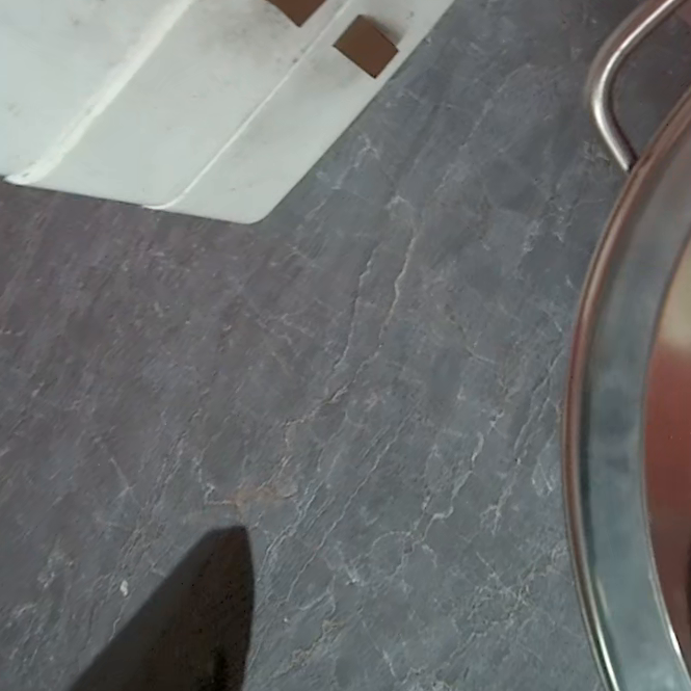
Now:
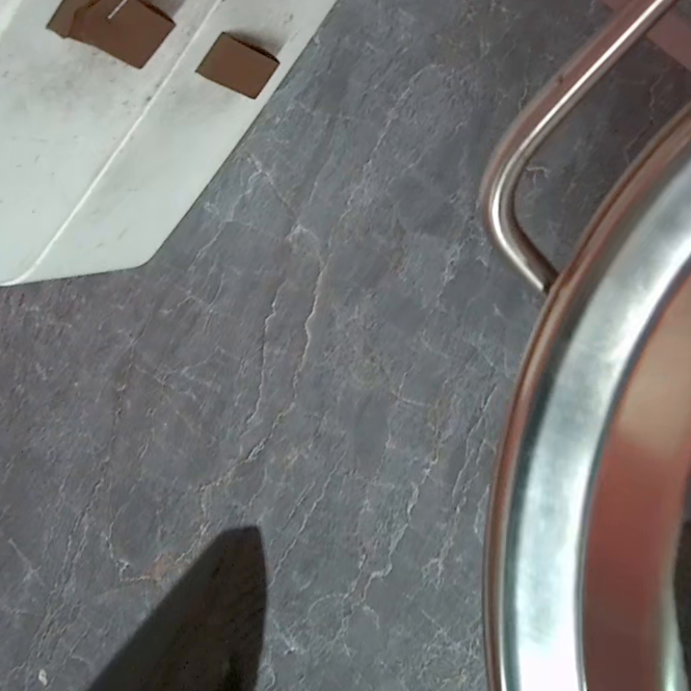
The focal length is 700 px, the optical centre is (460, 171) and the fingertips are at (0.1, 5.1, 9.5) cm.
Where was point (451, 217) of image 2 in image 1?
[533, 196]
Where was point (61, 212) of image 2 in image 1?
[213, 148]
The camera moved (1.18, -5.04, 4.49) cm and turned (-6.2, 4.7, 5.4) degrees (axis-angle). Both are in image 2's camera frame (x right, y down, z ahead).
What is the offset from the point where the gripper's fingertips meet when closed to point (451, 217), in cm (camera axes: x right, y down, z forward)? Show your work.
Same point in image 1: (533, 196)
Lens distortion: small
Without the rotation = (533, 196) rotated by (6.2, -4.7, -5.4) degrees = (474, 116)
Shift in y = 116 − 217 = -101 px
Pixels from centre = 116 − 171 = -55 px
Depth = (focal length × move down − pixels from centre × move ahead) ÷ shift = (700 × (-5.04) − (-55) × 4.49) ÷ (-101) = (-3528 − (-246.95)) ÷ (-101) = -3281.05 ÷ (-101) = 32.5 cm
Right of the camera = (x − centre x) × depth ÷ focal length = (451 − 460) × 32.5 ÷ 700 = -0.4 cm
Down from the camera = (y − centre y) × depth ÷ focal length = (217 − 171) × 32.5 ÷ 700 = 2.1 cm
Offset = (right, down, depth) − fingertips = (-0.4, 2.1, 32.5) − (0.1, 5.1, 9.5) = (-0.5, -3.0, 23.0) cm
Is that point where the fingertips would close? no
